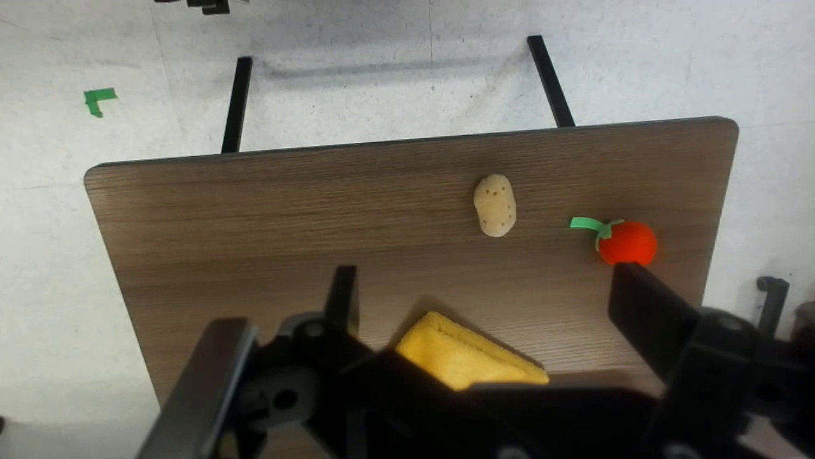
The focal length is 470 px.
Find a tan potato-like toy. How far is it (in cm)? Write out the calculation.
Location: (496, 205)
Edges: (487, 175), (502, 235)
Size in the image = √((502 − 487)² + (235 − 175)²) = 62 px
Real size ≈ 5.9 cm
Distance = focal length × real size ÷ size in the image = 470 × 5.9 ÷ 62 = 44.7 cm
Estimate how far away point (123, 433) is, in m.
1.521
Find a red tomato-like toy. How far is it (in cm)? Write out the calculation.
Location: (629, 244)
Edges: (611, 265), (614, 220)
Size in the image = √((614 − 611)² + (265 − 220)²) = 45 px
Real size ≈ 4.4 cm
Distance = focal length × real size ÷ size in the image = 470 × 4.4 ÷ 45 = 46.0 cm
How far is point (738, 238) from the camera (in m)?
1.277
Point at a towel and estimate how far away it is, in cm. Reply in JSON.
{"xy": [465, 357], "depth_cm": 51.6}
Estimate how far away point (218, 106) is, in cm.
111.5
